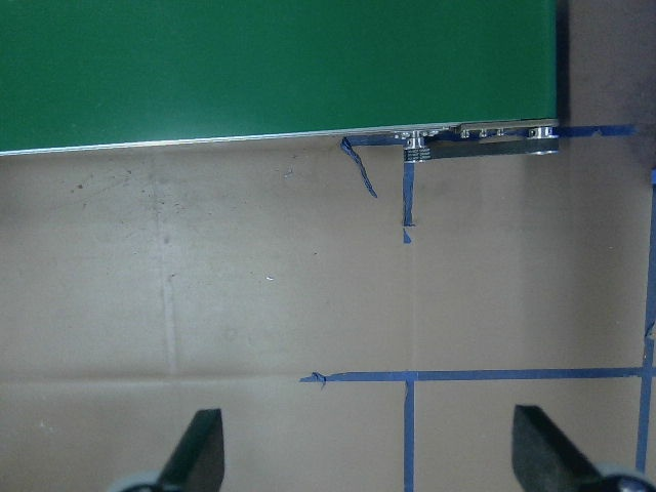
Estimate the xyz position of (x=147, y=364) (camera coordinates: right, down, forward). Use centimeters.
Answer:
(-19.0, 12.2, 49.6)

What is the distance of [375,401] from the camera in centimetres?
49.4

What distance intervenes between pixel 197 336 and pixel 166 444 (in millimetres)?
126

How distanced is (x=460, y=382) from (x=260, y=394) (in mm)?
207

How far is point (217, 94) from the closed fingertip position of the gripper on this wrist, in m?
0.31

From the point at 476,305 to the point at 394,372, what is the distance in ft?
0.35

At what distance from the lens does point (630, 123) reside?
0.44m

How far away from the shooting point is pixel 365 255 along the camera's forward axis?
0.47 meters

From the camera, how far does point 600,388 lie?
0.48 m

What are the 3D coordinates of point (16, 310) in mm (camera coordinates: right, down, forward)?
(-326, 65, 494)

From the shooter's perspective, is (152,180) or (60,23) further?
(152,180)

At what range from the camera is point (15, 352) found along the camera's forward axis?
50.0 centimetres

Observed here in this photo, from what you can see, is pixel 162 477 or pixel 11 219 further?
pixel 11 219

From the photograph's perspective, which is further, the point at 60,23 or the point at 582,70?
the point at 582,70

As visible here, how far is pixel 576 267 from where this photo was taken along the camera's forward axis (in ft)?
1.53

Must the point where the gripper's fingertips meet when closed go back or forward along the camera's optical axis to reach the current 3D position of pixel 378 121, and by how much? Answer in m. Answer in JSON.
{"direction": "forward", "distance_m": 0.226}

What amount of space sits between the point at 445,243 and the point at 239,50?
25.7 centimetres

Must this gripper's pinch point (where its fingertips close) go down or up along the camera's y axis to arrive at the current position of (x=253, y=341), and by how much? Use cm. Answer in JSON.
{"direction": "down", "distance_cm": 3.9}

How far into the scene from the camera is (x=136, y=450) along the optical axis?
0.51 metres

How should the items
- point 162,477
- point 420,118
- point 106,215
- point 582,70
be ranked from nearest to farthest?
point 162,477 → point 420,118 → point 582,70 → point 106,215

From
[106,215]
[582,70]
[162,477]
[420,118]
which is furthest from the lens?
[106,215]

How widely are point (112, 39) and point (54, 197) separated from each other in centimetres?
17.6

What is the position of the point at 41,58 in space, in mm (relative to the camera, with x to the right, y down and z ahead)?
(-241, -158, 396)

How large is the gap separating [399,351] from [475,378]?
83mm

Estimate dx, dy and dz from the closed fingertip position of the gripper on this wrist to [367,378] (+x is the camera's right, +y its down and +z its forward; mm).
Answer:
(27, 78, 330)

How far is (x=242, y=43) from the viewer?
1.266ft

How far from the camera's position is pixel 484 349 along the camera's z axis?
1.580ft
